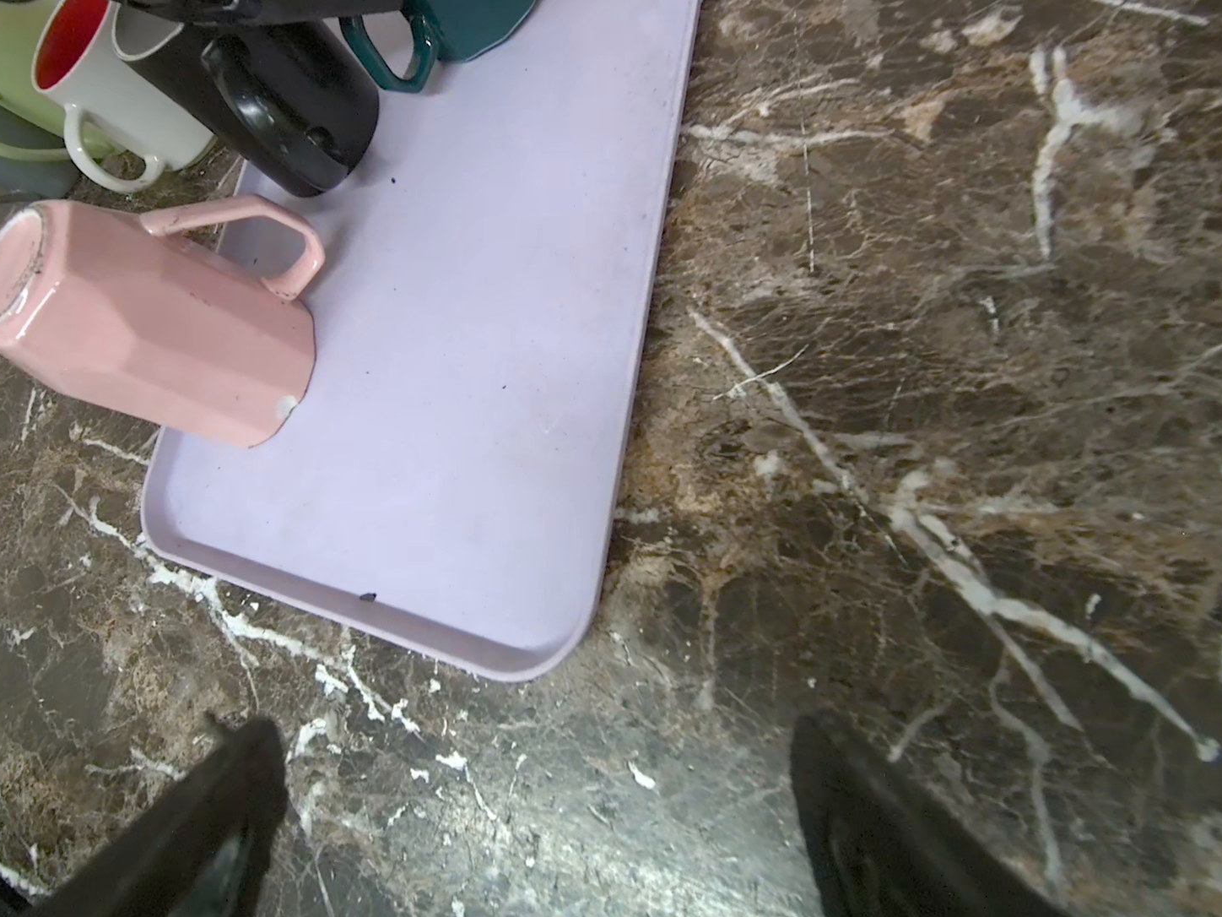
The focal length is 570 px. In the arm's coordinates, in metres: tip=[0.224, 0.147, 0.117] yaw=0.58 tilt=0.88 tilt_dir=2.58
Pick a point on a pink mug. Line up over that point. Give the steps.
Pink mug: pixel (106, 304)
Going straight down, the gripper lands at: (682, 681)
Gap right in the picture: about -0.185 m
Gap up in the picture: about 0.125 m
Picture right, in the arm's axes = (cos(yaw), sin(yaw)) = (cos(0.58), sin(0.58)) = (0.836, 0.548)
Picture up, in the arm's axes = (-sin(yaw), cos(yaw)) = (-0.548, 0.836)
Move = gap right * picture right + gap up * picture up = -0.185 * (0.836, 0.548) + 0.125 * (-0.548, 0.836) = (-0.223, 0.003) m
Target = tip + move = (0.224, 0.147) + (-0.223, 0.003) = (0.001, 0.150) m
Length of the move = sqrt((-0.223)^2 + 0.003^2) = 0.223 m
Already lined up (within 0.02 m)? 0.223 >= 0.02, so no
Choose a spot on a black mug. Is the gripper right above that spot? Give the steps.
Black mug: pixel (275, 85)
Going straight down, the gripper lands at: (682, 681)
Gap right in the picture: about -0.149 m
Gap up in the picture: about 0.234 m
Picture right, in the arm's axes = (cos(yaw), sin(yaw)) = (cos(0.58), sin(0.58)) = (0.836, 0.548)
Picture up, in the arm's axes = (-sin(yaw), cos(yaw)) = (-0.548, 0.836)
Move = gap right * picture right + gap up * picture up = -0.149 * (0.836, 0.548) + 0.234 * (-0.548, 0.836) = (-0.253, 0.114) m
Target = tip + move = (0.224, 0.147) + (-0.253, 0.114) = (-0.029, 0.261) m
Length of the move = sqrt((-0.253)^2 + 0.114^2) = 0.277 m
Lined up (within 0.02 m)? 0.277 >= 0.02, so no
